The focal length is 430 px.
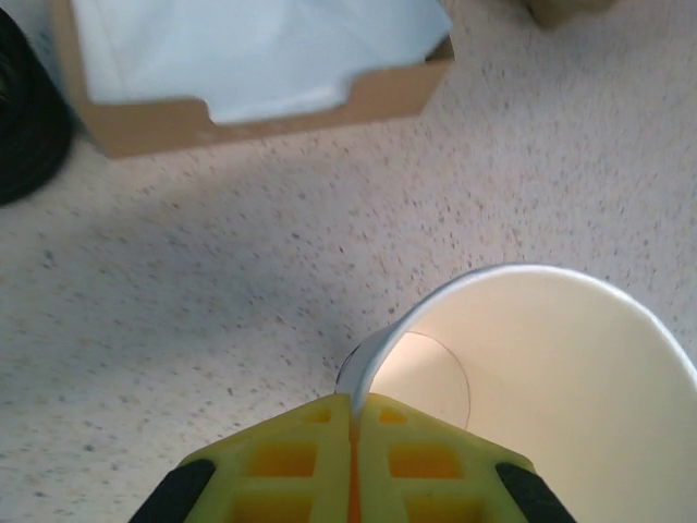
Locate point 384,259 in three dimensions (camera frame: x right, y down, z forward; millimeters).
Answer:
(23, -1, 267)

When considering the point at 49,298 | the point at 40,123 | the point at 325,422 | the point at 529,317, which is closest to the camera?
the point at 325,422

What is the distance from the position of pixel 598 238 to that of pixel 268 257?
233mm

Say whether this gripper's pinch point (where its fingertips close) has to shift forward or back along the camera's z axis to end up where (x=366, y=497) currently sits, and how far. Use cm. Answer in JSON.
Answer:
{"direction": "back", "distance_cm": 3.8}

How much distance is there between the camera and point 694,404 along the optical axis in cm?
9.3

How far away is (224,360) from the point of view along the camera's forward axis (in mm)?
236

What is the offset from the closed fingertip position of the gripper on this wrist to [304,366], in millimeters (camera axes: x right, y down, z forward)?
(-26, 26, 150)

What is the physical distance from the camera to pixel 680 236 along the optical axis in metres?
0.317

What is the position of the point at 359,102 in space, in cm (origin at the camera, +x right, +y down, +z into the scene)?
(0.7, -9.7, 26.1)

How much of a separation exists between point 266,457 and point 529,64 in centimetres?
35.6

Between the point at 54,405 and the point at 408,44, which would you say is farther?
the point at 408,44

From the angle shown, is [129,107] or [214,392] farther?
[214,392]

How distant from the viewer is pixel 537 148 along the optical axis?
0.311m

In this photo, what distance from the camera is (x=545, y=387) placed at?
134mm

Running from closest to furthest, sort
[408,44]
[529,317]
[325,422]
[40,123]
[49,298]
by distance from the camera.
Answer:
[325,422]
[529,317]
[40,123]
[49,298]
[408,44]

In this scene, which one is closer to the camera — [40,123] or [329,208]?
[40,123]

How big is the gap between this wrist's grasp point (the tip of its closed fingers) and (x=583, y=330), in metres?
0.065

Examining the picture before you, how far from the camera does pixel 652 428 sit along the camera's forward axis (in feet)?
0.336

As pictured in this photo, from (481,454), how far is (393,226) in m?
0.216

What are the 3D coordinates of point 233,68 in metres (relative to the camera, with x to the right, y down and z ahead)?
(-0.067, -0.113, 0.247)

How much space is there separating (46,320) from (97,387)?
0.148 feet

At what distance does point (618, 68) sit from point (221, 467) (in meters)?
0.420

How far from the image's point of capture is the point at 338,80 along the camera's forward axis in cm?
25.3

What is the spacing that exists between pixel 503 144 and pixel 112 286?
10.74 inches

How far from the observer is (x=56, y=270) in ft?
0.754

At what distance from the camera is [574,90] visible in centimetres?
33.2

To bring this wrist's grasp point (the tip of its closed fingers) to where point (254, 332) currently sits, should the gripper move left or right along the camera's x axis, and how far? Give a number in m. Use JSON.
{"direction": "left", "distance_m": 0.055}
